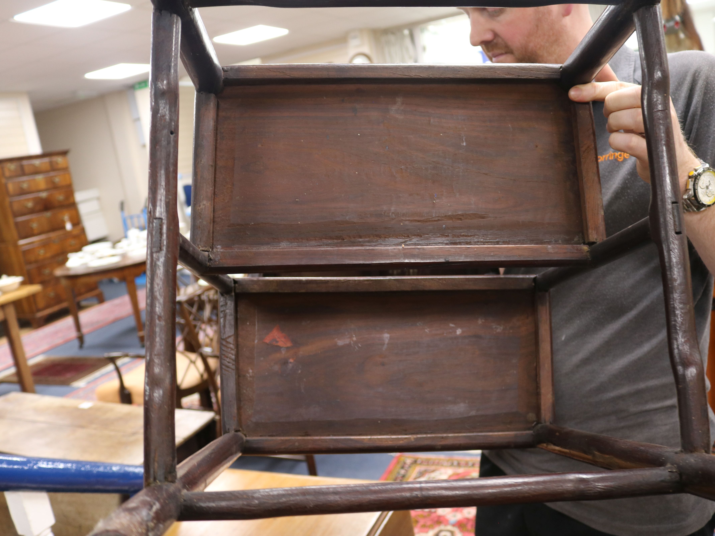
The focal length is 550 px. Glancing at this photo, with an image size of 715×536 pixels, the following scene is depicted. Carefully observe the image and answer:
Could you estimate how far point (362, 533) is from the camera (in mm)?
1323

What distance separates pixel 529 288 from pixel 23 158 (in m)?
7.18

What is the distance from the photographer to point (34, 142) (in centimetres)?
795

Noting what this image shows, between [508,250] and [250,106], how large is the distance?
1.31 ft

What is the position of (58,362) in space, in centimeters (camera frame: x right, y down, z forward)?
(-270, 85, 498)

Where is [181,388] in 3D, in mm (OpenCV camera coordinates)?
(-911, 622, 2843)

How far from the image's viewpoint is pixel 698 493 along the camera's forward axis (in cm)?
49

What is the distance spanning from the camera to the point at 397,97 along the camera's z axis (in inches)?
29.8

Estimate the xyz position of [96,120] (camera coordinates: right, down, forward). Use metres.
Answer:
(-4.72, -2.68, 9.96)

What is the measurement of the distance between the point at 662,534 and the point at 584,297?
411 millimetres

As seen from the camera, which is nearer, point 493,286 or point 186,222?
point 493,286

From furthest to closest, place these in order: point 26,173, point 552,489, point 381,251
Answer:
point 26,173 → point 381,251 → point 552,489

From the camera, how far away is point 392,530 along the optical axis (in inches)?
56.0

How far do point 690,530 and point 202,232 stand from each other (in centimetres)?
92

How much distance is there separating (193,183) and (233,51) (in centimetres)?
788

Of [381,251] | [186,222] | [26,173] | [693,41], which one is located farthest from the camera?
[186,222]

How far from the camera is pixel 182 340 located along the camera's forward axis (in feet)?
9.92

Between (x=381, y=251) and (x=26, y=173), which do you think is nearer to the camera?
(x=381, y=251)

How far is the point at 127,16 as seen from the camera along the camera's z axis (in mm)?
5249

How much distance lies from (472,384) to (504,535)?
1.56ft

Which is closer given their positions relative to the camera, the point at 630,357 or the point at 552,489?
the point at 552,489

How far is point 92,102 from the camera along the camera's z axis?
32.5ft

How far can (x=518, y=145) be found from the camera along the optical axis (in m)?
0.76
